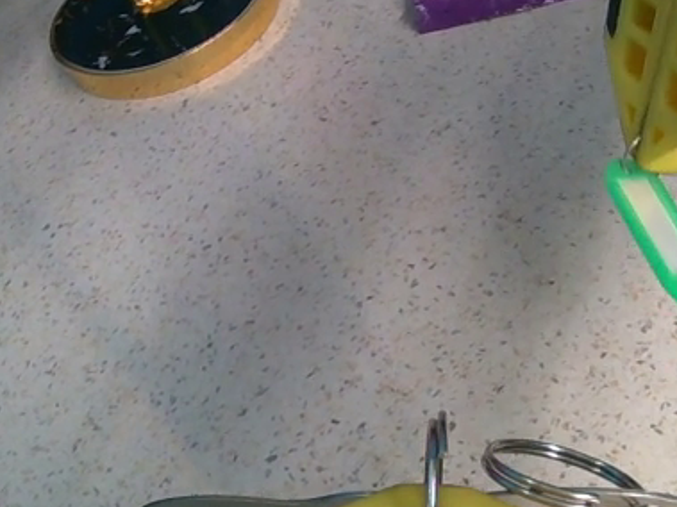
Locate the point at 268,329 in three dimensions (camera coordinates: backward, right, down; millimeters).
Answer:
(-323, -31, 35)

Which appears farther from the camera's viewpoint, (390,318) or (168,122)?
(168,122)

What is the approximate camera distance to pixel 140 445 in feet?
1.007

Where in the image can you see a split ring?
(556, 470)

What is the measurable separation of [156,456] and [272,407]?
0.053 metres

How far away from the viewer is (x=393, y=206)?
1.128 ft

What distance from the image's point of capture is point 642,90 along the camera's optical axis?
177mm

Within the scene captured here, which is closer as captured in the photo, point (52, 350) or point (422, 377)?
point (422, 377)

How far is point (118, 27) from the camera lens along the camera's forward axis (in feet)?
1.548

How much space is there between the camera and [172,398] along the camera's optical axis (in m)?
0.316

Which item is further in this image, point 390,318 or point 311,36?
point 311,36

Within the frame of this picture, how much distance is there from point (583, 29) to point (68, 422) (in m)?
0.332

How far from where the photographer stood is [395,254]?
326 millimetres

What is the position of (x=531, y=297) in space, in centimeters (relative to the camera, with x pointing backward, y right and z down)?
(-29.1, 8.3, 1.9)

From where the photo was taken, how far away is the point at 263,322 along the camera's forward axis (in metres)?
0.326

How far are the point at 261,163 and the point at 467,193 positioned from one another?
0.119 m

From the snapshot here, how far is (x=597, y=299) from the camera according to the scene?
0.282 m

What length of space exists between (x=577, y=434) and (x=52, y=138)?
364 millimetres
